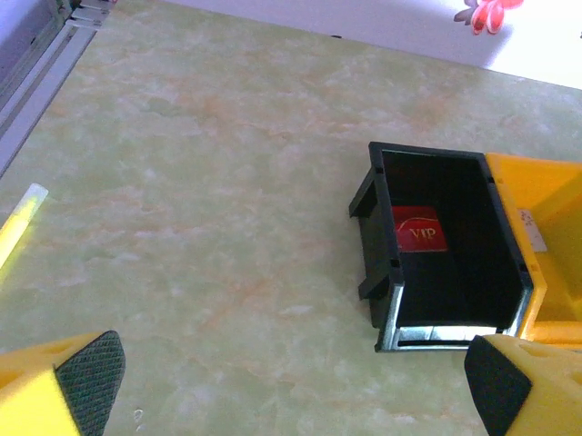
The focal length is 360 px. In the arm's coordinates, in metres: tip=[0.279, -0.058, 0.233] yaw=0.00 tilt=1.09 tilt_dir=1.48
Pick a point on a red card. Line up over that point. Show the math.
Red card: pixel (420, 229)
Going straight down, the gripper lands at: (246, 405)
Offset right in the picture ≈ 0.171 m
Offset up in the picture ≈ 0.171 m
Picture right, in the arm's axes = (cos(yaw), sin(yaw)) = (cos(0.00), sin(0.00)) = (1.000, 0.000)
Picture up, in the arm's axes = (-sin(yaw), cos(yaw)) = (0.000, 1.000)
Move = offset right · picture right + offset up · picture up = 0.171 · (1.000, 0.000) + 0.171 · (0.000, 1.000) = (0.171, 0.171) m
New position = tip + move = (0.279, -0.058) + (0.171, 0.171) = (0.450, 0.113) m
Length of the move = √(0.171² + 0.171²) = 0.242 m
Already lined up (within 0.02 m)? 0.242 ≥ 0.02, so no
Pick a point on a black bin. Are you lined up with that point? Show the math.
Black bin: pixel (368, 245)
Going straight down, the gripper lands at: (246, 405)
Offset right in the picture ≈ 0.104 m
Offset up in the picture ≈ 0.137 m
Picture right, in the arm's axes = (cos(yaw), sin(yaw)) = (cos(0.00), sin(0.00)) = (1.000, 0.000)
Picture up, in the arm's axes = (-sin(yaw), cos(yaw)) = (0.000, 1.000)
Move = offset right · picture right + offset up · picture up = 0.104 · (1.000, 0.000) + 0.137 · (0.000, 1.000) = (0.104, 0.137) m
New position = tip + move = (0.279, -0.058) + (0.104, 0.137) = (0.383, 0.079) m
Length of the move = √(0.104² + 0.137²) = 0.172 m
Lined up (within 0.02 m)? 0.172 ≥ 0.02, so no
